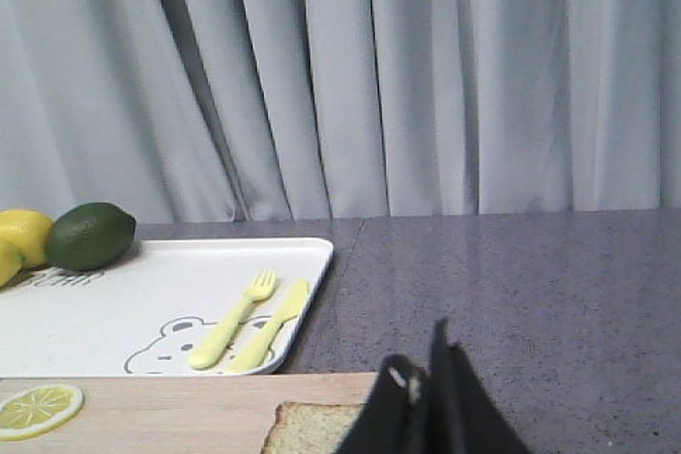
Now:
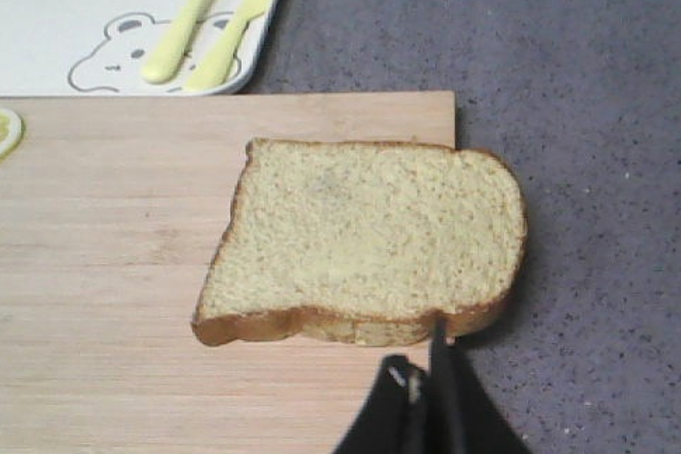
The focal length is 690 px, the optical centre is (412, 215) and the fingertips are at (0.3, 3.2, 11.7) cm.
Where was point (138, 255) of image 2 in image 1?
out of view
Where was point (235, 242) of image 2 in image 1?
out of view
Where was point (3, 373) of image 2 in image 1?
out of view
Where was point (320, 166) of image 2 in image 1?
[339, 423]
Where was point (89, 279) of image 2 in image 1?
out of view
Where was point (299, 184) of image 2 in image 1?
[320, 438]
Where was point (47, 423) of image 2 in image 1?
out of view
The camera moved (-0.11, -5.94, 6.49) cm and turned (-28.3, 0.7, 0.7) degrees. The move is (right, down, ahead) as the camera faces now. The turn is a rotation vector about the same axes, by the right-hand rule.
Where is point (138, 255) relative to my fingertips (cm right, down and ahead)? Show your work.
Match in image 1: out of view, so can't triangulate
Estimated depth ≈ 34.1 cm
Right of the camera = (x - centre x) · depth / focal length = (138 - 412) · 34.1 / 690 = -13.5 cm
Down from the camera = (y - centre y) · depth / focal length = (255 - 215) · 34.1 / 690 = 2.0 cm
From the fingertips = (right, down, depth) - fingertips = (-13.5, 2.0, 34.1) - (0.3, 3.2, 11.7) = (-13.8, -1.2, 22.4) cm
Would the fingertips close on that exact spot? no
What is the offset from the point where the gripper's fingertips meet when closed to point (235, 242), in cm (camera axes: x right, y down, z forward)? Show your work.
Match in image 1: out of view, so can't triangulate
Estimated depth ≈ 32.2 cm
Right of the camera = (x - centre x) · depth / focal length = (235 - 412) · 32.2 / 690 = -8.3 cm
Down from the camera = (y - centre y) · depth / focal length = (242 - 215) · 32.2 / 690 = 1.3 cm
From the fingertips = (right, down, depth) - fingertips = (-8.3, 1.3, 32.2) - (0.3, 3.2, 11.7) = (-8.6, -1.9, 20.5) cm
Would the fingertips close on that exact spot? no
